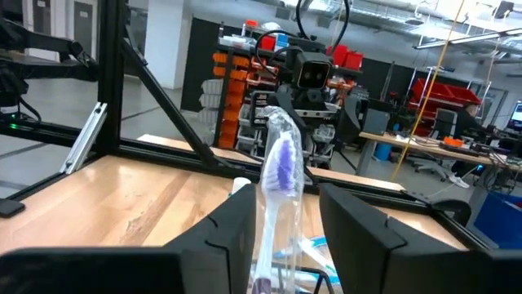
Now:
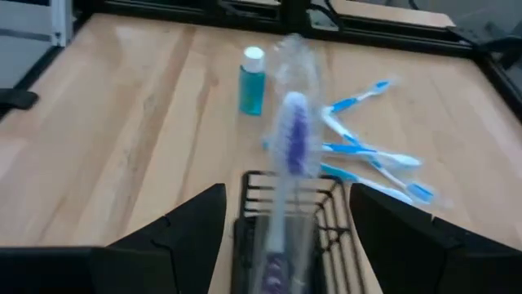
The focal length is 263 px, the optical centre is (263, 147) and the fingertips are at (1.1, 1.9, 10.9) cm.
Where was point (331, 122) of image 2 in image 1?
[311, 252]
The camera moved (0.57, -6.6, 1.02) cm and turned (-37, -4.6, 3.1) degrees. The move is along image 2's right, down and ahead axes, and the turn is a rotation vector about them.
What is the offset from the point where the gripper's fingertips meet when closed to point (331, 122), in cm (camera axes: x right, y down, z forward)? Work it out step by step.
Same point in image 1: (311, 252)
Lens distortion: small
Without the rotation = (311, 252) rotated by (37, 4.6, -3.1) degrees = (333, 72)
Shift in y = 72 - 122 = -50 px
Pixels from centre = 72 - 147 = -75 px
Depth = (focal length * move down - pixels from centre * move ahead) / shift = (263 * (-6.6) - (-75) * 1.02) / (-50) = (-1735.8 - (-76.5)) / (-50) = -1659.3 / (-50) = 33.2 cm
Right of the camera = (x - centre x) * depth / focal length = (331 - 263) * 33.2 / 263 = 8.6 cm
Down from the camera = (y - centre y) * depth / focal length = (122 - 147) * 33.2 / 263 = -3.2 cm
From the fingertips = (right, down, depth) - fingertips = (8.6, -3.2, 33.2) - (1.1, 1.9, 10.9) = (7.5, -5.1, 22.3) cm
Is that point where the fingertips would close? no
